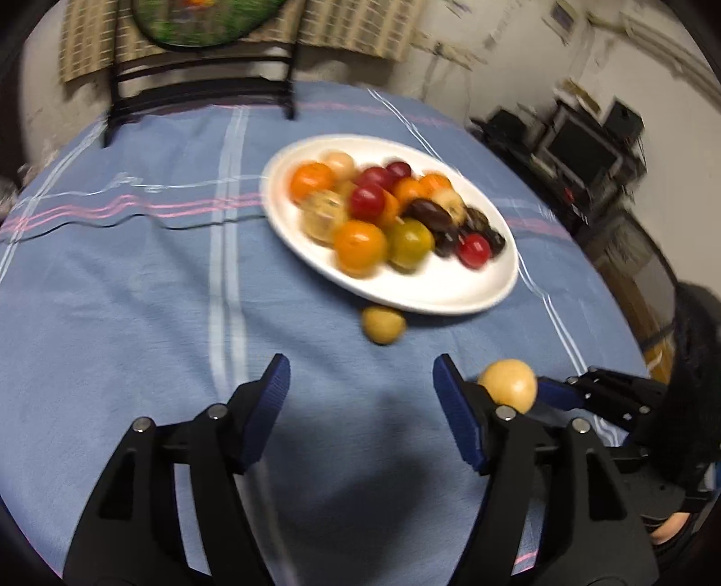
which one closer to camera, the dark chair seen at (198, 86) or point (230, 438)? Point (230, 438)
What's the 3D distance point (253, 395) to the dark chair seen at (198, 86) in centimetres? 52 centimeters
how far is point (527, 162) from point (435, 256) in real life
Measure in centimetres. 104 centimeters
which of point (395, 487) and point (527, 162) does the camera see from farther away Point (527, 162)
